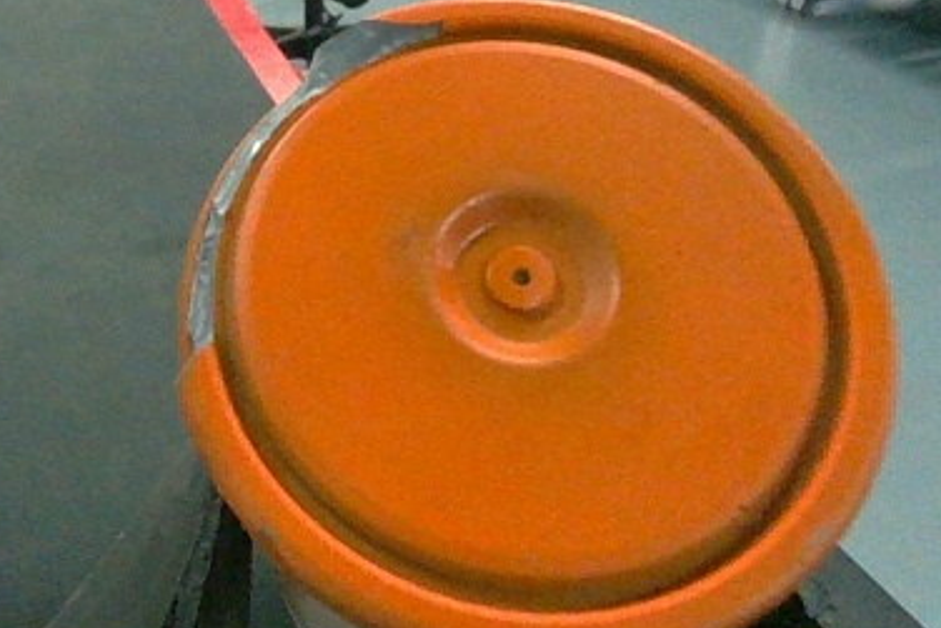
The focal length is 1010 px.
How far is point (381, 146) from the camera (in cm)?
6.8
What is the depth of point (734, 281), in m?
0.065
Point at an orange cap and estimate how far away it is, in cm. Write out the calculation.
Pixel: (539, 391)
Endpoints: (213, 259), (886, 427)
Span in the image = √((886 − 213)² + (427 − 259)²) = 694 px
Actual span ≈ 4.5 cm
Distance = focal length × actual span / span in the image = 1010 × 4.5 / 694 = 6.5 cm
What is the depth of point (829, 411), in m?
0.064
